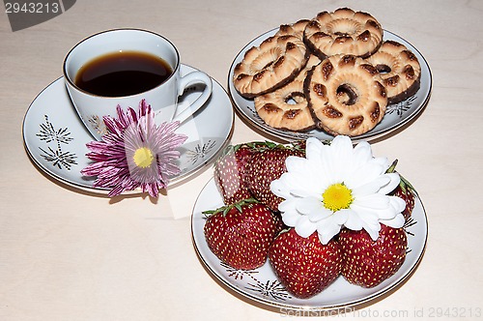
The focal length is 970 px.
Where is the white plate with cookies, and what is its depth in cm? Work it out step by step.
Position in the image: (321, 132)
Opposite edges: (230, 96), (427, 102)
Size in pixels = √((427 − 230)² + (102 − 96)²) = 197 px
Real size ≈ 14.1 cm
Depth = focal length × real size ÷ size in pixels = 970 × 14.1 ÷ 197 = 69.4 cm
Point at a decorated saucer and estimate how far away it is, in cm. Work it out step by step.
Position in the image: (71, 134)
Opposite edges: (24, 138), (231, 129)
Size in pixels = √((231 − 24)² + (138 − 129)²) = 207 px
Real size ≈ 14.7 cm
Depth = focal length × real size ÷ size in pixels = 970 × 14.7 ÷ 207 = 68.9 cm
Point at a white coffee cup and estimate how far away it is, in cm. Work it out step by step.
Position in the image: (152, 97)
Opposite edges: (63, 70), (210, 87)
Size in pixels = √((210 − 63)² + (87 − 70)²) = 148 px
Real size ≈ 10.3 cm
Depth = focal length × real size ÷ size in pixels = 970 × 10.3 ÷ 148 = 67.5 cm
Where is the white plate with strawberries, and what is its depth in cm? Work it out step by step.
Position in the image: (267, 276)
Opposite edges: (195, 247), (408, 276)
Size in pixels = √((408 − 195)² + (276 − 247)²) = 215 px
Real size ≈ 13.0 cm
Depth = focal length × real size ÷ size in pixels = 970 × 13.0 ÷ 215 = 58.7 cm
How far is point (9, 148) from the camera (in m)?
0.698
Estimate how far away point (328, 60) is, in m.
0.696
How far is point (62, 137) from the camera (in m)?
0.690
